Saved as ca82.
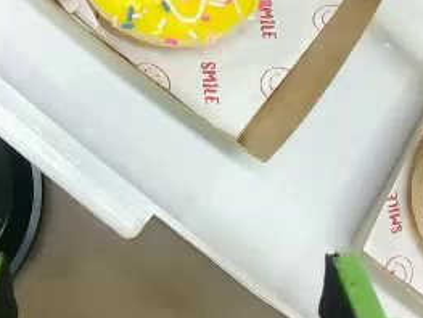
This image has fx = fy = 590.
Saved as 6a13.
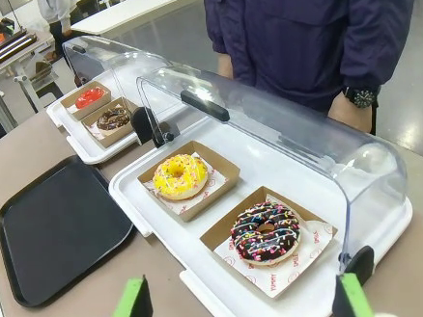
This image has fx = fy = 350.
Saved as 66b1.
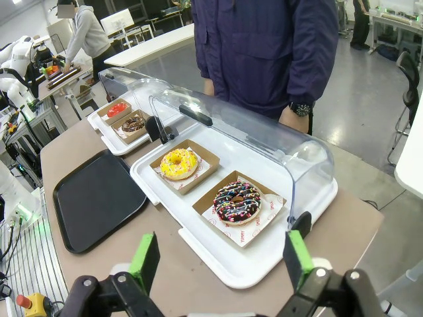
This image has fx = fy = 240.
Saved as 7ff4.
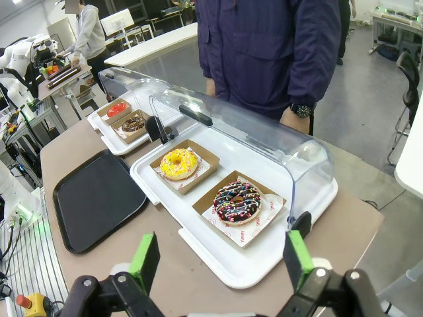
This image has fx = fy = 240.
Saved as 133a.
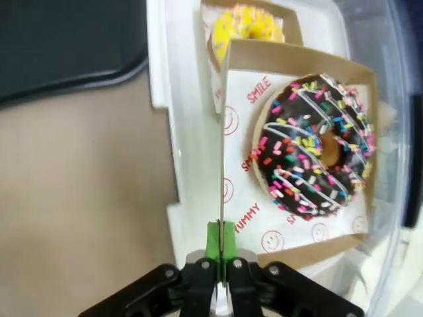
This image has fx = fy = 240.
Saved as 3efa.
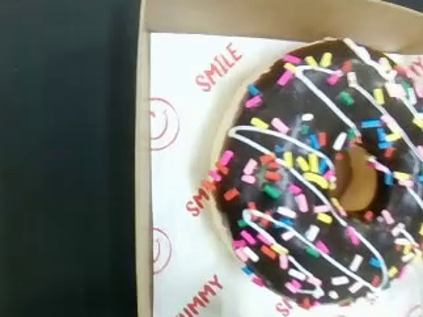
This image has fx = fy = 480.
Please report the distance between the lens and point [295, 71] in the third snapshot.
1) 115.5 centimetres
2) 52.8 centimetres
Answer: 2)
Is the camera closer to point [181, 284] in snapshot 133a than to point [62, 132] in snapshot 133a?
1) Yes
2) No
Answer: 1)
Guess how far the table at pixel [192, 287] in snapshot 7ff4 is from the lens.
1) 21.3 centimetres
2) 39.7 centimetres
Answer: 2)
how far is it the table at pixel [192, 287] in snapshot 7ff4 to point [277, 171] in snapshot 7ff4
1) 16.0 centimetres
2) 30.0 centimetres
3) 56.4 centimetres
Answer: 2)
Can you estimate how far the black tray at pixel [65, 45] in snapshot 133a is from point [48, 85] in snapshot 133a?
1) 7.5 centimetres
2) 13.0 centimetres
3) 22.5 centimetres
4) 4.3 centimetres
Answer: 4)
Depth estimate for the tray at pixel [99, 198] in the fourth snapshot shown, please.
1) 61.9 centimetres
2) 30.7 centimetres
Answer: 1)
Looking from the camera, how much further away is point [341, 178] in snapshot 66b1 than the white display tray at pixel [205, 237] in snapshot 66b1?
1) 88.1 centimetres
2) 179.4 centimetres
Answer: 1)
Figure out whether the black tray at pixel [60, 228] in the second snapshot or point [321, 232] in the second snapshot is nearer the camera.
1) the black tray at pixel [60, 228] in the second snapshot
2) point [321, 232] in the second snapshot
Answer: 2)
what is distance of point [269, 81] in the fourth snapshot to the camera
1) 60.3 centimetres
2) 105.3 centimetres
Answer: 1)
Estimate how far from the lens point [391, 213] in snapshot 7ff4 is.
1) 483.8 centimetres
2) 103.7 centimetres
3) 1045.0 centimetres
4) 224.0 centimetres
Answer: 2)
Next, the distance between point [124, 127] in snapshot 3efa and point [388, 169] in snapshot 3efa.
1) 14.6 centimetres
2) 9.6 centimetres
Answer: 2)
